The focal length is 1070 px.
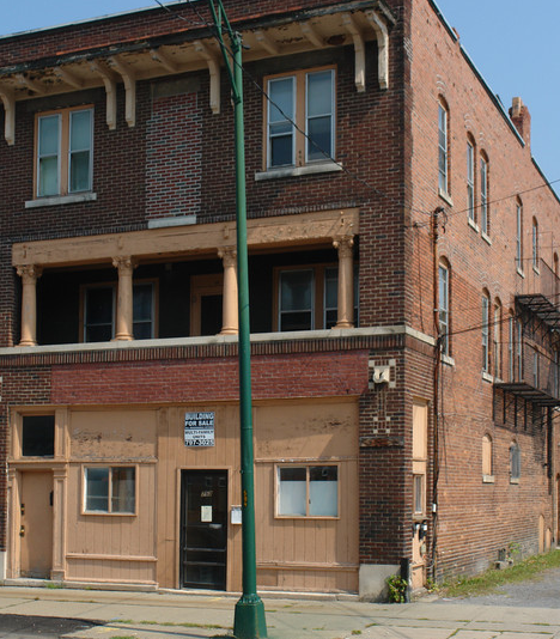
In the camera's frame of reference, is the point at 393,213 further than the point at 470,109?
No

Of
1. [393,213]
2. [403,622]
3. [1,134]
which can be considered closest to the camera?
[403,622]

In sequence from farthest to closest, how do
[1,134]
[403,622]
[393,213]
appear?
1. [1,134]
2. [393,213]
3. [403,622]

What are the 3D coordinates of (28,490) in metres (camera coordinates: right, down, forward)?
(-4.96, 3.35, 21.07)

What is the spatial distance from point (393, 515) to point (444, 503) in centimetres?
305

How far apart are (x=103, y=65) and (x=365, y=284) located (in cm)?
679

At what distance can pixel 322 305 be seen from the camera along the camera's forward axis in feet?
66.6

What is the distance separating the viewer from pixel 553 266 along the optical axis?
3551 cm

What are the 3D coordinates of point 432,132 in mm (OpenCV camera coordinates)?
(2923, -3588, 20420)

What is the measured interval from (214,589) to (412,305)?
6146mm

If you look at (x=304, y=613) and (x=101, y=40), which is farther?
(x=101, y=40)

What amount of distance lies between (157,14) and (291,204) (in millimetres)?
5039

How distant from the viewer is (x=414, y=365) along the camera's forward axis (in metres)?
18.6

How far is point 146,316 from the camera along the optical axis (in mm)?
21960

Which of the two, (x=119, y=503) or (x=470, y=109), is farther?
(x=470, y=109)

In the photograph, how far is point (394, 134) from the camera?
733 inches

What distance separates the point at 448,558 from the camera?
2048cm

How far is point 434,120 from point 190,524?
8.97 meters

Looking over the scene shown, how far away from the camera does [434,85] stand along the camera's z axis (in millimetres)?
20835

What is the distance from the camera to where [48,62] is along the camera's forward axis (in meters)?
20.7

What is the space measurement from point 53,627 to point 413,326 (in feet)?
25.4

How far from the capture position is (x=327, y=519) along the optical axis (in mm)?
18445

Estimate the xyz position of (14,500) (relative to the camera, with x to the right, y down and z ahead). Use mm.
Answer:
(-5190, 3548, 20959)
